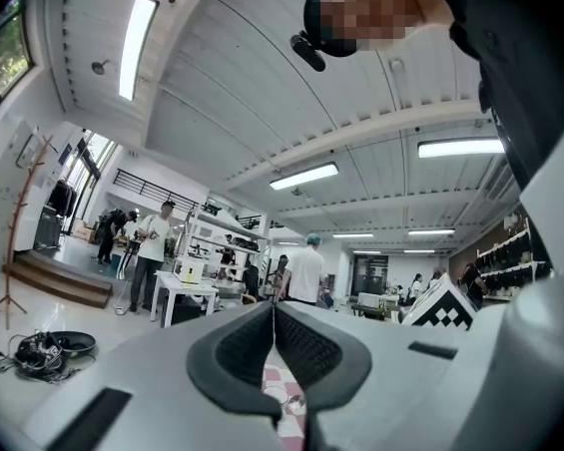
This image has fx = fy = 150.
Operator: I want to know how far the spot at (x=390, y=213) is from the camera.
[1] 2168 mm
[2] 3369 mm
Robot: [2]
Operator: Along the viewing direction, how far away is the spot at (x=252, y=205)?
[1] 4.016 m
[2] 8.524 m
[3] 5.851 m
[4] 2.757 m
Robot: [1]
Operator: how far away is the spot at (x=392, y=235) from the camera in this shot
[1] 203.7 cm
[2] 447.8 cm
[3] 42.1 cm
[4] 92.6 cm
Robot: [2]
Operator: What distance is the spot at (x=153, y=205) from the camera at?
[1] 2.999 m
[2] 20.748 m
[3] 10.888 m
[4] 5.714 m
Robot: [4]
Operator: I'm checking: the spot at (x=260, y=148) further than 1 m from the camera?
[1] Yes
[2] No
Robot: [1]
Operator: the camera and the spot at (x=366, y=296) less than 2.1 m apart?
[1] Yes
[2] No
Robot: [2]
